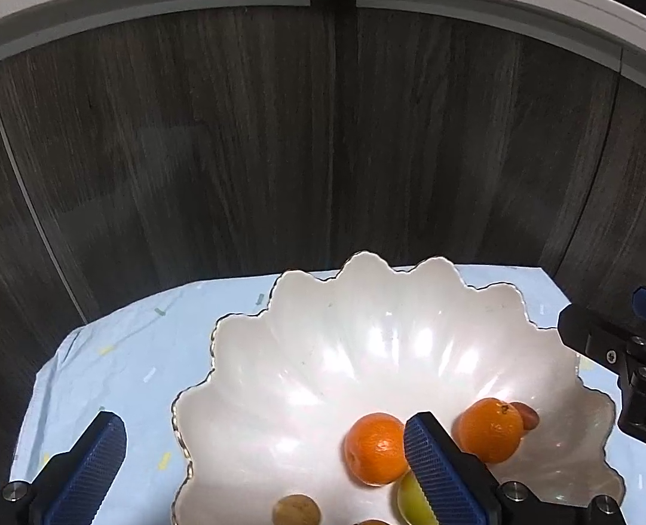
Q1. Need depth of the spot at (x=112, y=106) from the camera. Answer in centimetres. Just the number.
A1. 29.1

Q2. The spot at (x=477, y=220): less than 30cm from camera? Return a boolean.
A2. False

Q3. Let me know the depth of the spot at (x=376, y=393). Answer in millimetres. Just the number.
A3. 258

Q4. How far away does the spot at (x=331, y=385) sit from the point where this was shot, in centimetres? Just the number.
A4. 25.5

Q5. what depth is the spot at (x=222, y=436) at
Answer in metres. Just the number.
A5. 0.186

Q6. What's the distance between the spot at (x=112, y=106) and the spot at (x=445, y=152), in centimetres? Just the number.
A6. 39.2

